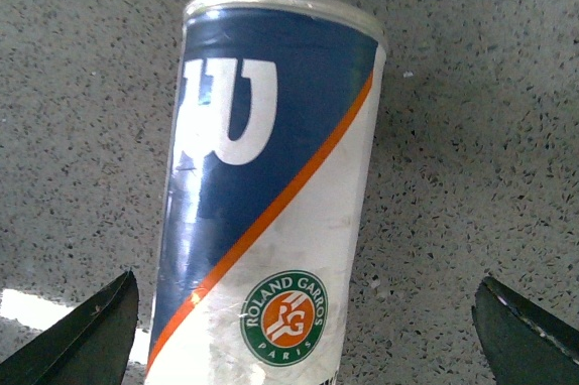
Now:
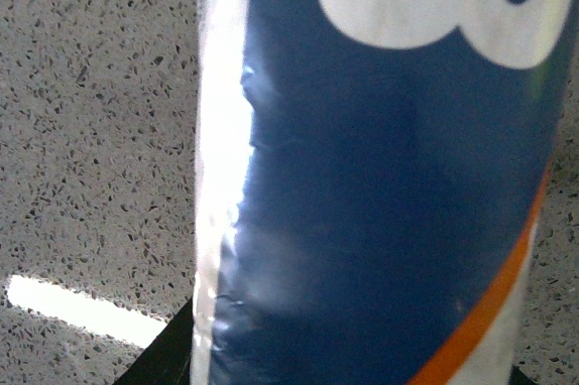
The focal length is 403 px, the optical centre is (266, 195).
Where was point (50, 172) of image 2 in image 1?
[111, 203]
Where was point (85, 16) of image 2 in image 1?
[140, 94]
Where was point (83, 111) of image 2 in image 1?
[137, 160]
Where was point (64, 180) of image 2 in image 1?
[121, 209]
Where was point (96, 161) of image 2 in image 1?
[146, 195]
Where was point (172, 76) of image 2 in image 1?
hidden
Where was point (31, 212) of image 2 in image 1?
[96, 231]
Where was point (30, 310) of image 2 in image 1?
hidden
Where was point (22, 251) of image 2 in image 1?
[87, 260]
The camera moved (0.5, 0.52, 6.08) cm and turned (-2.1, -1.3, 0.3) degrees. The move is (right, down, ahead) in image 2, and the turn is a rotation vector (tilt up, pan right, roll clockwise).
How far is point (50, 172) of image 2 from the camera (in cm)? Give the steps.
Match in image 1: (111, 203)
Lens distortion: small
Corrected for the turn = (111, 203) rotated by (2.1, 1.3, -0.3) degrees = (121, 189)
Parallax in x = 121 - 50 = 71 px
Pixels from centre = 121 - 266 = -145 px
Depth = (focal length * move right - pixels from centre * move ahead) / parallax = (403 * 0.5 - (-145) * 6.08) / 71 = (201.5 - (-881.6)) / 71 = 1083.1 / 71 = 15.3 cm
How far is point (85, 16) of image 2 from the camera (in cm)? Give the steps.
Match in image 1: (140, 94)
Lens distortion: small
Corrected for the turn = (140, 94) rotated by (2.1, 1.3, -0.3) degrees = (148, 80)
Parallax in y = 80 - 16 = 64 px
Pixels from centre = 80 - 195 = -115 px
Depth = (focal length * move down - pixels from centre * move ahead) / parallax = (403 * 0.52 - (-115) * 6.08) / 64 = (209.56 - (-699.2)) / 64 = 908.76 / 64 = 14.2 cm
